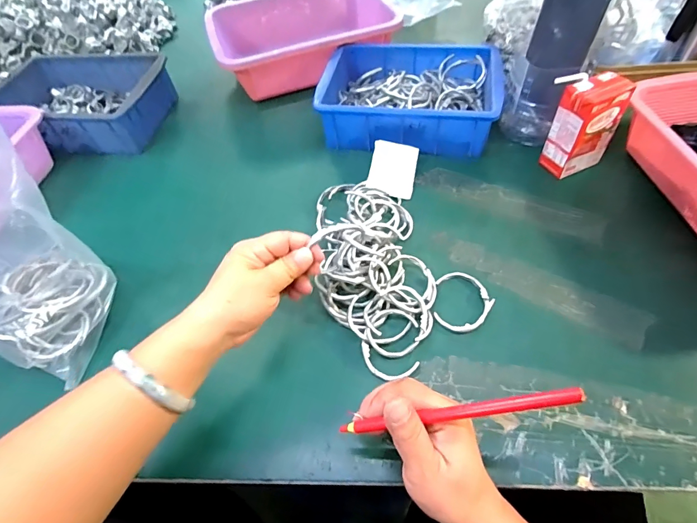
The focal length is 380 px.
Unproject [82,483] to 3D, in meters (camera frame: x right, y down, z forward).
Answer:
(-0.167, 0.140, 0.251)

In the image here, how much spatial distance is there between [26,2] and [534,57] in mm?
1058

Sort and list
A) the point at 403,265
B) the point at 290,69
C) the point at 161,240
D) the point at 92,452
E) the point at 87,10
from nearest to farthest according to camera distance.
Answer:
the point at 92,452 < the point at 403,265 < the point at 161,240 < the point at 290,69 < the point at 87,10

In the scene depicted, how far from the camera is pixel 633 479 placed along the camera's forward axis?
287 mm

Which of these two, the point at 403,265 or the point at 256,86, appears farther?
the point at 256,86

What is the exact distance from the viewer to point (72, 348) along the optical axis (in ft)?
1.27

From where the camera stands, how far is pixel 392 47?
57.3 centimetres

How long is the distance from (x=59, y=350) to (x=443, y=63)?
602 mm

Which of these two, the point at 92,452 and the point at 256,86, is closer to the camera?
the point at 92,452

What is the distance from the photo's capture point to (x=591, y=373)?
33.8 cm

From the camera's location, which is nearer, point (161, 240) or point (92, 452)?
point (92, 452)

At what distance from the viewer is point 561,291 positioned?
38.3 cm

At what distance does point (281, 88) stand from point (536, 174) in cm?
41.7

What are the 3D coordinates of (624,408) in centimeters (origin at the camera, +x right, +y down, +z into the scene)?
(23.5, 12.5, 31.6)

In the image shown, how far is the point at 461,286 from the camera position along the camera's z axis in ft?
1.30

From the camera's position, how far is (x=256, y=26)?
2.506ft

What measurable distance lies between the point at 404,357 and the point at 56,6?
0.92m

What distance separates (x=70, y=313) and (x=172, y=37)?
0.68 meters

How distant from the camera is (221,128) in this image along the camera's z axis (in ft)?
2.04

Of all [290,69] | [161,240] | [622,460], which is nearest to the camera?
[622,460]

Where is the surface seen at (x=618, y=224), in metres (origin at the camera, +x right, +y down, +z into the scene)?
(0.314, -0.043, 0.428)

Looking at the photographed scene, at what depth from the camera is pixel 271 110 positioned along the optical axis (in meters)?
0.63

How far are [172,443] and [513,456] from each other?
0.946ft
